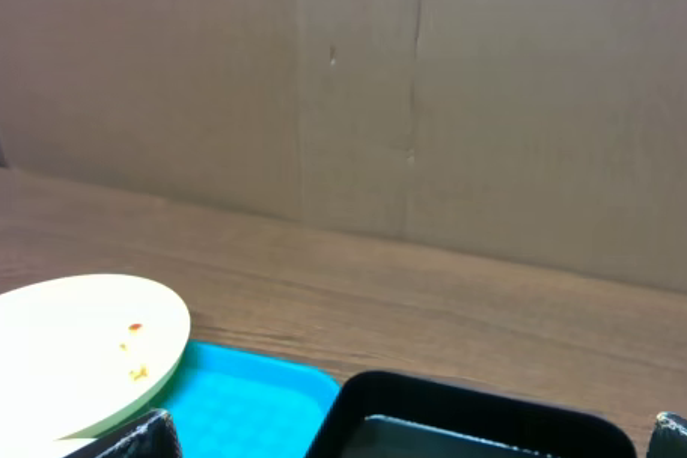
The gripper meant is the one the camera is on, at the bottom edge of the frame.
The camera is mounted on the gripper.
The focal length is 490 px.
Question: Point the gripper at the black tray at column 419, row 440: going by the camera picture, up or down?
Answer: Down.

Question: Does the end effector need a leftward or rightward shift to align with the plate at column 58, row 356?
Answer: Left.

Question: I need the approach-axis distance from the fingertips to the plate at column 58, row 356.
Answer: 237 mm.

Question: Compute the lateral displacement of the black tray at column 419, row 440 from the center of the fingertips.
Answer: Right 5 mm.

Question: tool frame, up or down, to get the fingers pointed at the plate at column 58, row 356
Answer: Down.

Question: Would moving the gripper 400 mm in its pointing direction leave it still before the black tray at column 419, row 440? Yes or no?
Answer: No.

